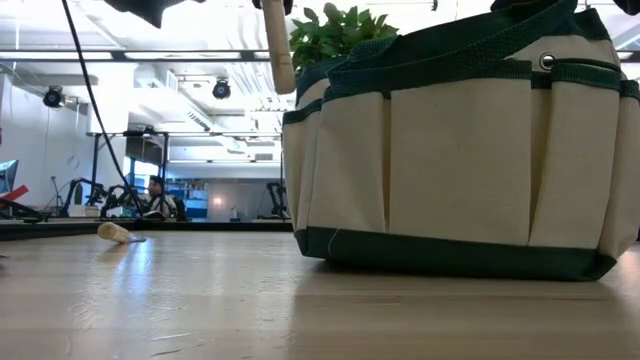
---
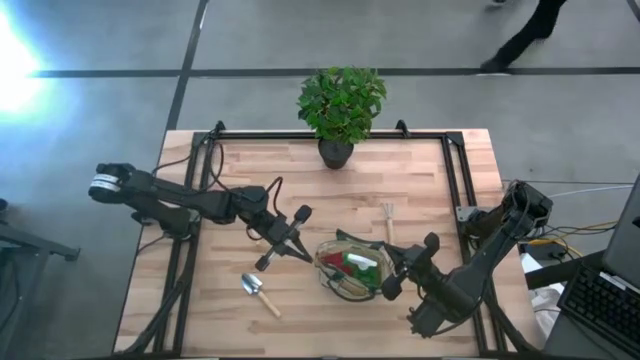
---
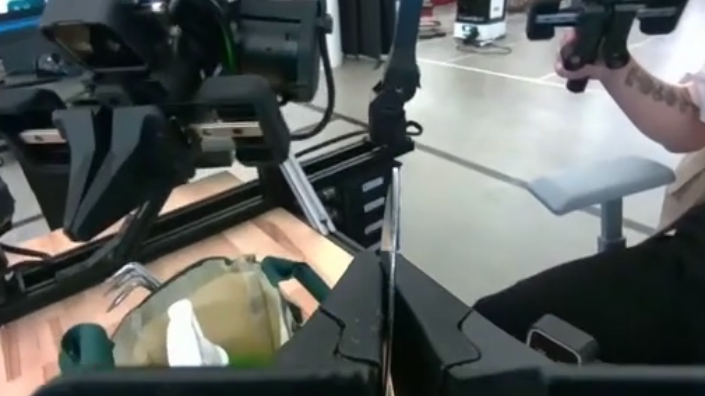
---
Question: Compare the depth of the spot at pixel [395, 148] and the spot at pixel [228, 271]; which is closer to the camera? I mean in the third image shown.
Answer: The spot at pixel [228, 271].

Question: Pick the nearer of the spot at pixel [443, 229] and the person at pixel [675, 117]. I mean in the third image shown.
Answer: The person at pixel [675, 117].

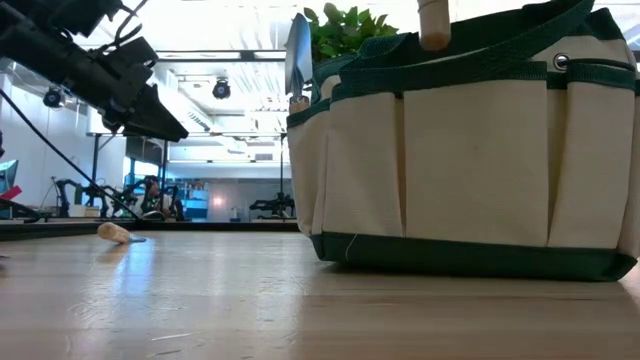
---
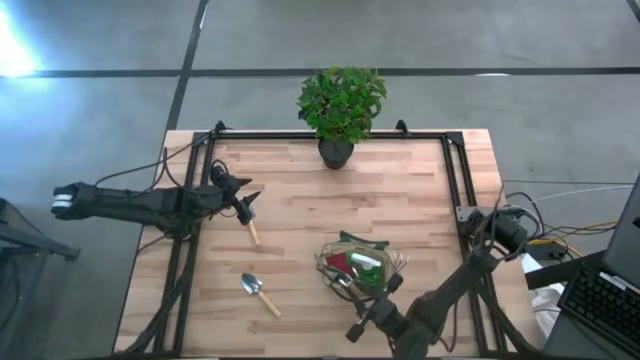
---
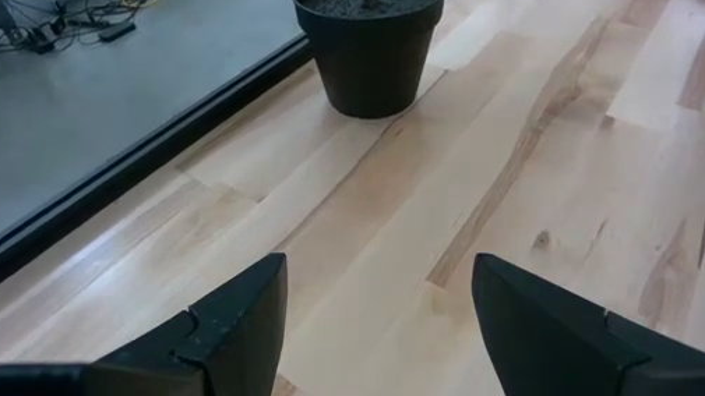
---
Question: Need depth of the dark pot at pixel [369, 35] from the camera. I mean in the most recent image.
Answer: 31.8 cm.

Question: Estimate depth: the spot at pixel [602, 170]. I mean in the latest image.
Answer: 33.5 cm.

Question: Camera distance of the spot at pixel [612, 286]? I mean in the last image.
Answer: 27.0 cm.

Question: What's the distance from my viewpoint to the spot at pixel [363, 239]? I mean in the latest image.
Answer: 30.4 cm.

